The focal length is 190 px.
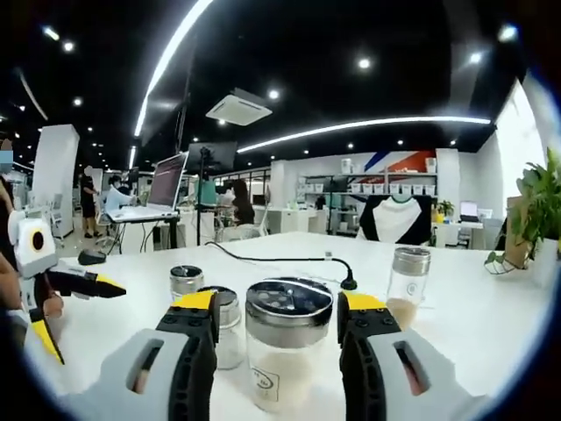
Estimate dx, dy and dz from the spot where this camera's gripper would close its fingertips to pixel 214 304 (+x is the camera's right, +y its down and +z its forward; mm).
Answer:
(-46, -5, -43)

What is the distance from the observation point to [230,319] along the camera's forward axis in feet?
0.450

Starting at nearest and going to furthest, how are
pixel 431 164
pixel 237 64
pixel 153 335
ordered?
pixel 153 335 < pixel 237 64 < pixel 431 164

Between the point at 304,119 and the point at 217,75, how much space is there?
2241mm

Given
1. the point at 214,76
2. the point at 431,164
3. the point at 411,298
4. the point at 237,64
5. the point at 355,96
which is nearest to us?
the point at 411,298

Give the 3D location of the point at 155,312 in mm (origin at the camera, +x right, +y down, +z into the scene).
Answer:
(-194, 160, 209)

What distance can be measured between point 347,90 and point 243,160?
13.424ft

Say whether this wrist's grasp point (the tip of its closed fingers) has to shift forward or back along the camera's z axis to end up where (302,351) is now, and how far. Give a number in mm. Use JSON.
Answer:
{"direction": "back", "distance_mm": 41}

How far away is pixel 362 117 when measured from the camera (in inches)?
135.52

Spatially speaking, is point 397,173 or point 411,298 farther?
point 397,173

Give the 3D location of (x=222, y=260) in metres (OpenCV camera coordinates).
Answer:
(-0.168, 0.146, 0.515)

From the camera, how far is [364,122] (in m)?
3.090

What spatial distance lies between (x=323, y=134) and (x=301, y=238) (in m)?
4.565

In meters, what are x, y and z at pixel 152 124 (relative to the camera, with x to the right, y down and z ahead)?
(-0.607, -0.417, 0.666)

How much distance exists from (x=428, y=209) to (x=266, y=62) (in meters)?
2.607

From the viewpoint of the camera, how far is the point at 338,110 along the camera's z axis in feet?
10.818

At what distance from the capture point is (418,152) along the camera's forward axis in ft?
12.218

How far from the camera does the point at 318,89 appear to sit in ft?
8.587

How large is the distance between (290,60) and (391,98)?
1.978 m

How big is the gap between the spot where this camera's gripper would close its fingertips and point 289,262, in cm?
41.6

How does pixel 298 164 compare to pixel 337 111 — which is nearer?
pixel 337 111

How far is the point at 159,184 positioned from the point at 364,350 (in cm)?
89.9

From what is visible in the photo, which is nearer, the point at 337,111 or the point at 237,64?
the point at 237,64

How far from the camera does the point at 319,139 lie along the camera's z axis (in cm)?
500.9

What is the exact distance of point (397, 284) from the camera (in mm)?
182

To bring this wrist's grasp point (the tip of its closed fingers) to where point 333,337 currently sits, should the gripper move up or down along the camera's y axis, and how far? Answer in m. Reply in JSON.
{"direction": "down", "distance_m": 0.115}

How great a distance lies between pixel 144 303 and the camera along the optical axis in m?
0.221
